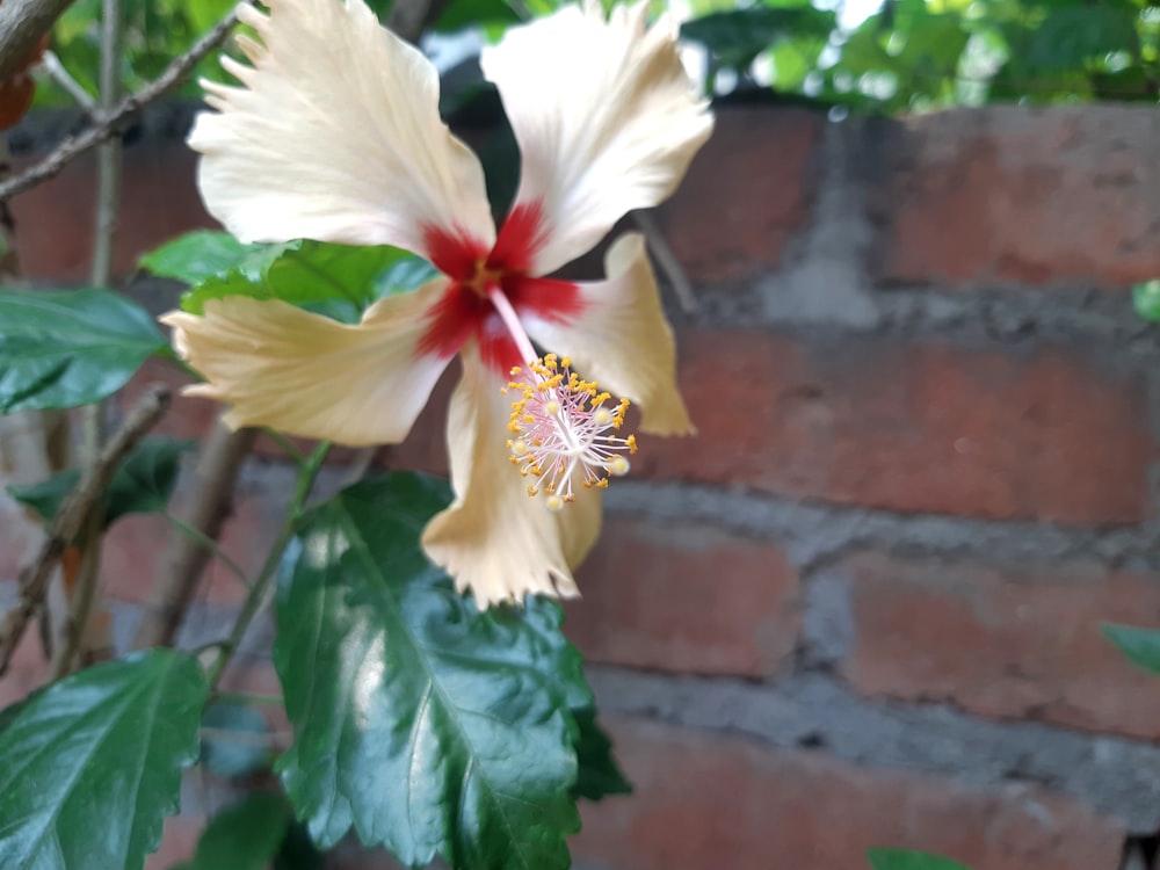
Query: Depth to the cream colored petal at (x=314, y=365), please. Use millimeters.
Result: Roughly 245 millimeters from the viewpoint.
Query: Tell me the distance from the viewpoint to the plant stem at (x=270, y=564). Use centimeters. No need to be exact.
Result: The depth is 33 centimeters.
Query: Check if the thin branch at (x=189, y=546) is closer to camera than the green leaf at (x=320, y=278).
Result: no
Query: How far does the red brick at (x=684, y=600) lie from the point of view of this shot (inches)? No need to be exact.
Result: The red brick at (x=684, y=600) sits about 15 inches away.
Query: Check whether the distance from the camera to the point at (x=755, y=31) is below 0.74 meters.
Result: yes
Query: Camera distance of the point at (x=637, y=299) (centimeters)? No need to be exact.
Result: It's roughly 27 centimeters from the lens.
